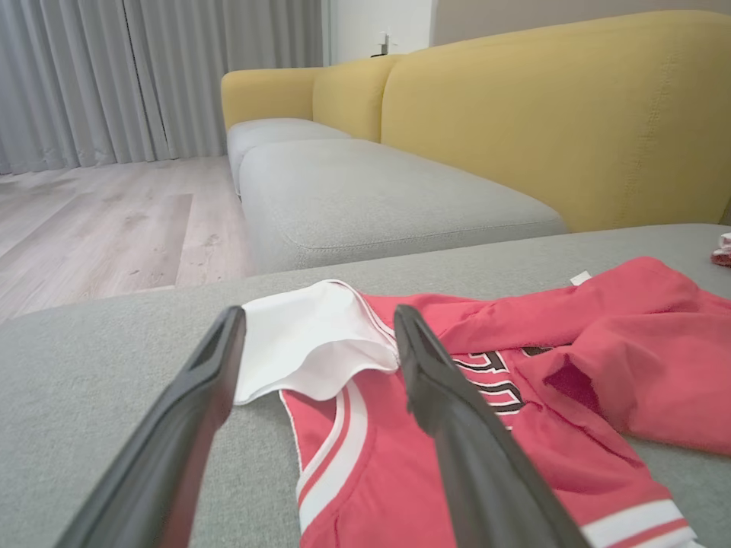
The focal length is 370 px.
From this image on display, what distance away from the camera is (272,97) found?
249.7 centimetres

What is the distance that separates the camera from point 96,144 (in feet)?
9.39

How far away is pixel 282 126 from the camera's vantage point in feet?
6.42

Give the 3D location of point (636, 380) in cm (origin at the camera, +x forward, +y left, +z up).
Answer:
(23.3, -16.0, -6.3)

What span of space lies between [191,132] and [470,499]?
3643 millimetres

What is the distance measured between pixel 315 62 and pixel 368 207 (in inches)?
124.99

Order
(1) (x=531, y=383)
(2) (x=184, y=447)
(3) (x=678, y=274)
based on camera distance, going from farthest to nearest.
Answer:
(3) (x=678, y=274), (1) (x=531, y=383), (2) (x=184, y=447)

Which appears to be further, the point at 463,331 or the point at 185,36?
the point at 185,36

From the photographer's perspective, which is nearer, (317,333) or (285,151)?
(317,333)

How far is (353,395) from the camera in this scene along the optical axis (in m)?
0.22

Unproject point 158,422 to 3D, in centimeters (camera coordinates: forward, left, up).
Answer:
(6.3, 3.8, -2.7)

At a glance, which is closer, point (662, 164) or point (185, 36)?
point (662, 164)

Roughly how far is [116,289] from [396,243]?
95.3 centimetres

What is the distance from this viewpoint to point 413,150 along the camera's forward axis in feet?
4.52

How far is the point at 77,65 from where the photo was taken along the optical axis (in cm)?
261.5

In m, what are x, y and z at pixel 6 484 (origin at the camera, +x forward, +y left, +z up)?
(0.172, 0.199, -0.118)

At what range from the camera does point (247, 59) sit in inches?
121.33

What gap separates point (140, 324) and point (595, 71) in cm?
85.4

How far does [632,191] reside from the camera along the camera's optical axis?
713 millimetres

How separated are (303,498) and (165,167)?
10.434 ft

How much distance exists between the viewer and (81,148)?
2827 mm

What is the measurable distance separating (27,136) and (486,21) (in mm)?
3363

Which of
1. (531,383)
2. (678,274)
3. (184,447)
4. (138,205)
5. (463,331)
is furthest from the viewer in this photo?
(138,205)
